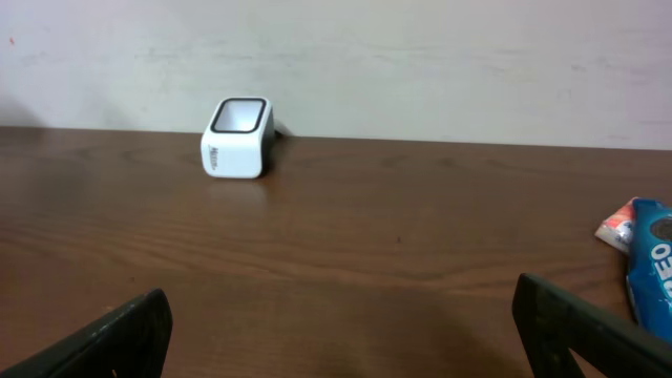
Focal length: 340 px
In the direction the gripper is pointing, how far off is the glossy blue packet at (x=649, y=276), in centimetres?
Roughly 16 centimetres

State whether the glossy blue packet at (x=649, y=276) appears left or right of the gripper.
Right

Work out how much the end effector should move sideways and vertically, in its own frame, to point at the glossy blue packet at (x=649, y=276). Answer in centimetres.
Right: 27 centimetres and down: 12 centimetres

